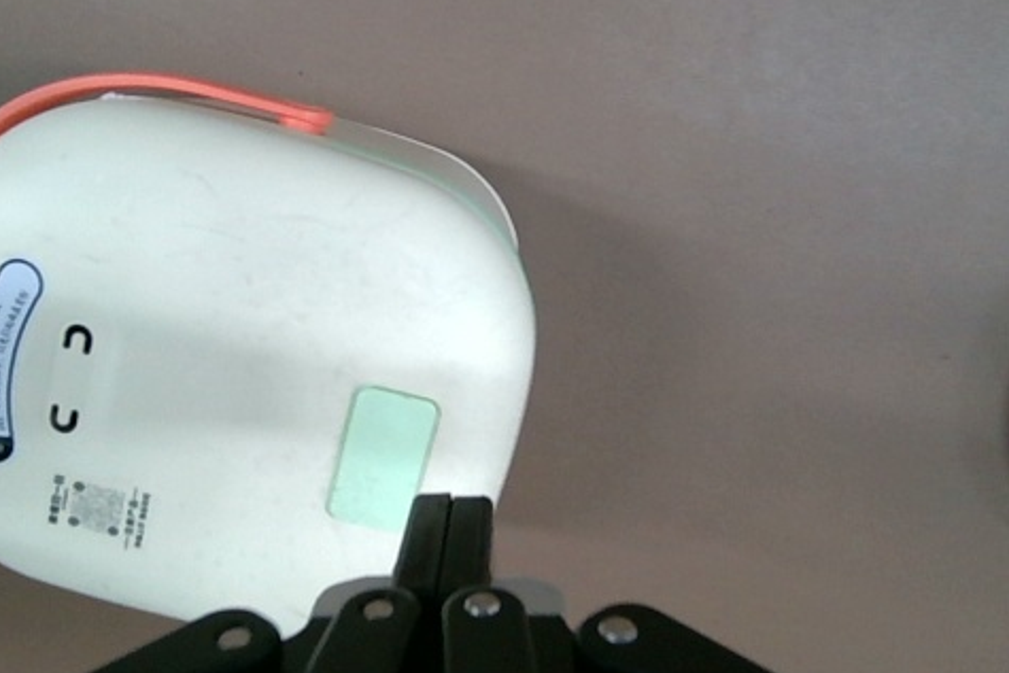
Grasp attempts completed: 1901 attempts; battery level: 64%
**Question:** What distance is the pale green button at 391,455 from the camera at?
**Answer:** Roughly 0.241 metres.

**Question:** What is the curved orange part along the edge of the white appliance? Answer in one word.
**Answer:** Handle

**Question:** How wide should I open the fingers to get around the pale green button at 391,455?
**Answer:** Roughly 0.027 metres.

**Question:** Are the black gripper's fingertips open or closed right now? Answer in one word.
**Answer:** Closed

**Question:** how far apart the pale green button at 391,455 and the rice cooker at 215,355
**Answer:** Roughly 0.059 metres.

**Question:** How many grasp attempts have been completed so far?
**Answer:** 1901 grasp attempts have been completed.

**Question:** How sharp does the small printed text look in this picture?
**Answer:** Blurry and hard to read

